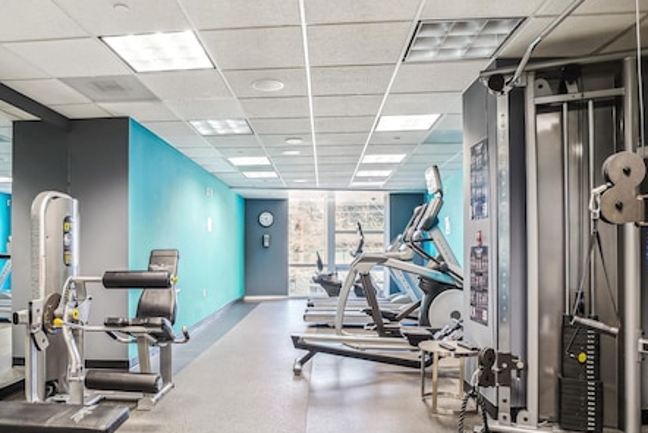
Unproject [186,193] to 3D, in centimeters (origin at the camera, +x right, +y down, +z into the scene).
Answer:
(-196, -33, 621)

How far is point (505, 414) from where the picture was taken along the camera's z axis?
3015mm

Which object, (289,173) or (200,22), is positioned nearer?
(200,22)

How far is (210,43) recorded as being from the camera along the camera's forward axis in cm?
285

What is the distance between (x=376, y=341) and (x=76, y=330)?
2616mm

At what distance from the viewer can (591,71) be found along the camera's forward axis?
3.19m

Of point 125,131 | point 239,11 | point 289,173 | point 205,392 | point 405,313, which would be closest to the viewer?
point 239,11

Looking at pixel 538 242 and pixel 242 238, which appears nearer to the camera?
pixel 538 242

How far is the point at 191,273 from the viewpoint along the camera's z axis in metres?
6.33

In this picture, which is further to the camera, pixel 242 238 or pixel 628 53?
pixel 242 238

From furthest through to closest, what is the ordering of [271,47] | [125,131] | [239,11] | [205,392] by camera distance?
[125,131]
[205,392]
[271,47]
[239,11]

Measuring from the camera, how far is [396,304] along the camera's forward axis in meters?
6.93

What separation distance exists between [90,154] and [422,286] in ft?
12.5

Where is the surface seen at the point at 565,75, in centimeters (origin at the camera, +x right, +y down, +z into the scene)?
(153, -89, 318)

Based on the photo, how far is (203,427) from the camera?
280cm

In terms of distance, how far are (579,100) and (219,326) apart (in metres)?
5.38

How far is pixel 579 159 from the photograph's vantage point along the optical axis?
10.4ft

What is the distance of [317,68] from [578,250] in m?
2.13

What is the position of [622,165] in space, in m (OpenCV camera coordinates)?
(0.95, -0.16, 1.59)

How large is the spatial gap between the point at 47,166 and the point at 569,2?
4.37 m

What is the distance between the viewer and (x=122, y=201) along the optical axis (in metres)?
4.23

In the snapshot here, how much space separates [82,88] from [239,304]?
658 cm

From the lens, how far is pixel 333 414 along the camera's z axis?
10.4 feet
